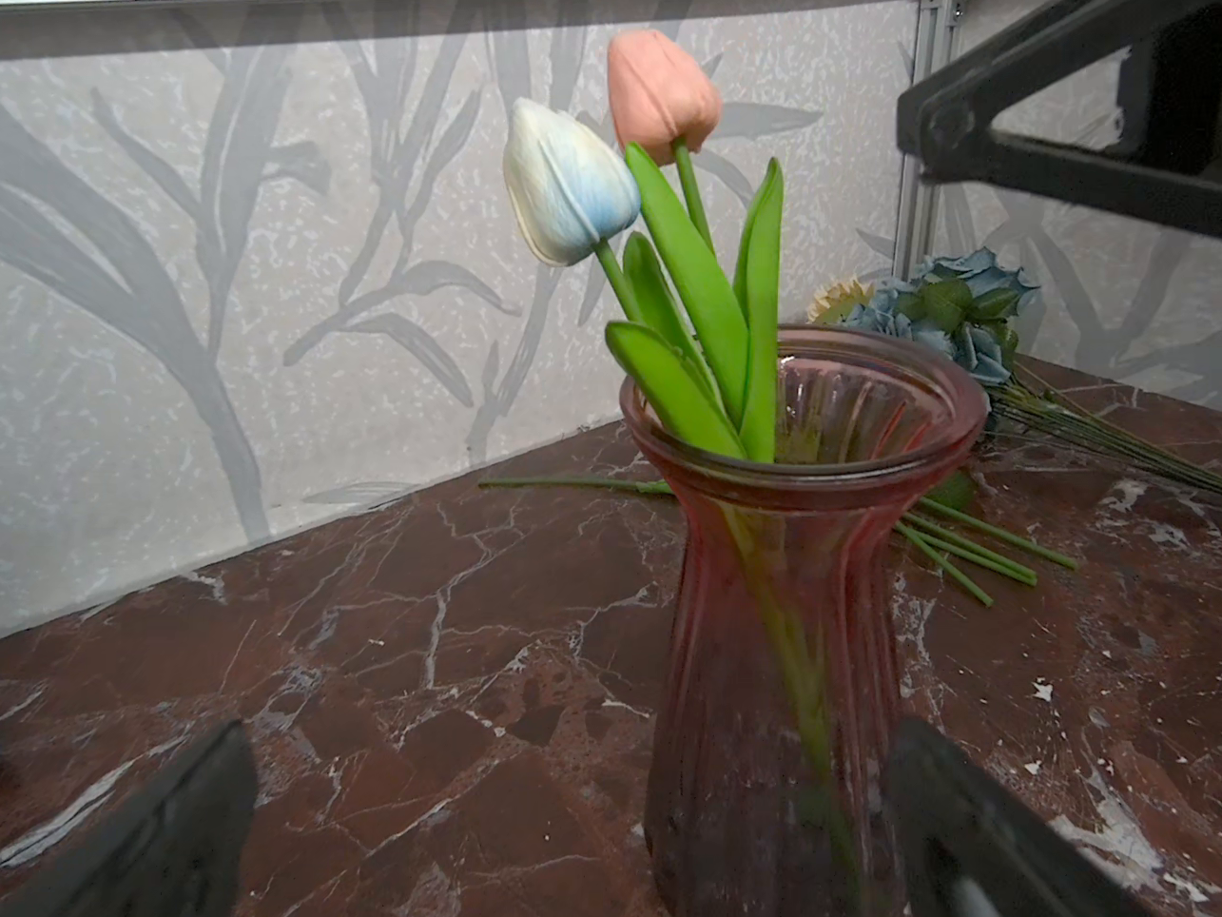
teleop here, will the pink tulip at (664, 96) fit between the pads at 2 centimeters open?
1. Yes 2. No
2. No
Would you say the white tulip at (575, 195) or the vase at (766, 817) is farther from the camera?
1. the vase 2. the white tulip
1. the vase
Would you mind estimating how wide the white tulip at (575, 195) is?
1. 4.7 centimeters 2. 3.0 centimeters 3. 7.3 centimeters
2. 3.0 centimeters
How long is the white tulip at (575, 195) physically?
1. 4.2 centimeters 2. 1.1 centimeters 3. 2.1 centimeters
1. 4.2 centimeters
